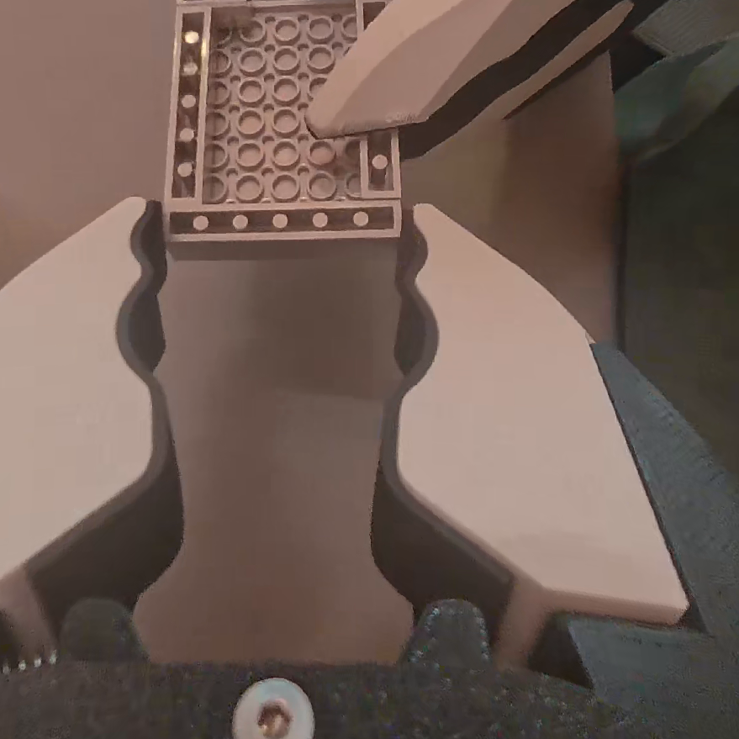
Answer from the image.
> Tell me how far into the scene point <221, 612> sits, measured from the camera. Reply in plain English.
About 0.200 meters.
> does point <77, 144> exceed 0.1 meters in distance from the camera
Yes.
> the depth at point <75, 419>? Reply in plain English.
It's 0.077 meters away.
